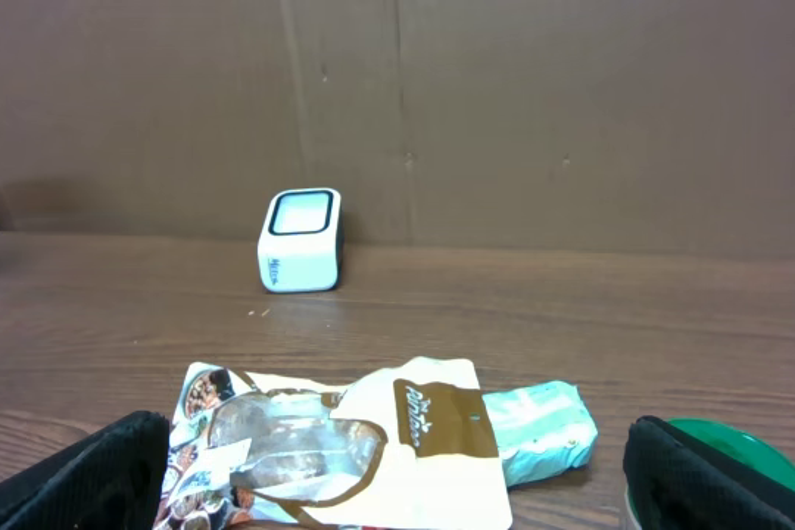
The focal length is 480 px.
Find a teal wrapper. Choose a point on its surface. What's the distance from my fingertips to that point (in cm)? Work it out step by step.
Where the fingertips would meet: at (398, 438), depth ≈ 9.5 cm
Teal wrapper: at (539, 414), depth ≈ 31.5 cm
Forward = object depth − fingertip depth = 31.5 − 9.5 = 22.0 cm
Right of the fingertips ≈ 9.3 cm
Down from the fingertips ≈ 6.5 cm
Total distance = √(forward² + right² + down²) = √(22.0² + 9.3² + 6.5²) = 24.8 cm
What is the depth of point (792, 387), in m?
0.358
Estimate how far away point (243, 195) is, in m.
0.703
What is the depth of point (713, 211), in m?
0.533
